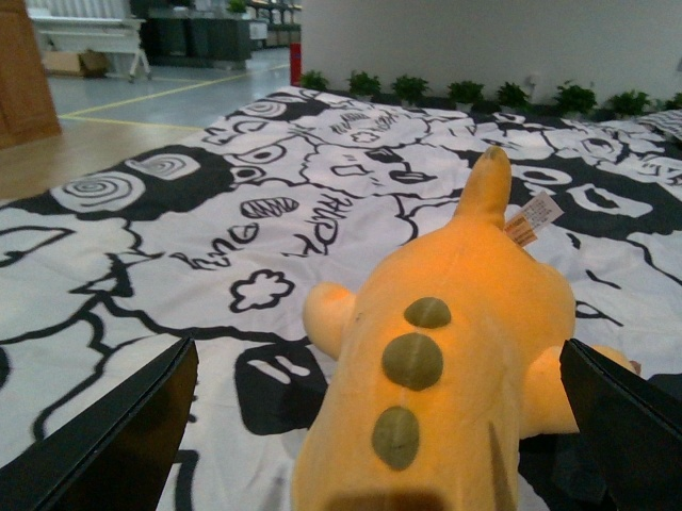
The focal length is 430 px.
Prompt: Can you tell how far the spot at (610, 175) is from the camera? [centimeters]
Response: 78.3 cm

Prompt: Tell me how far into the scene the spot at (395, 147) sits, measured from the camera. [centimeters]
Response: 86.9 cm

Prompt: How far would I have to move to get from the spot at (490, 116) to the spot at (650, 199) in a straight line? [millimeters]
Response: 595 mm

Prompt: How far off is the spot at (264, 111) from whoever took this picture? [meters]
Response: 1.086 m

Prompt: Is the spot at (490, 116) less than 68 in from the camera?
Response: yep

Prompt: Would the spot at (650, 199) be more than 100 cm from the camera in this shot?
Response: nope

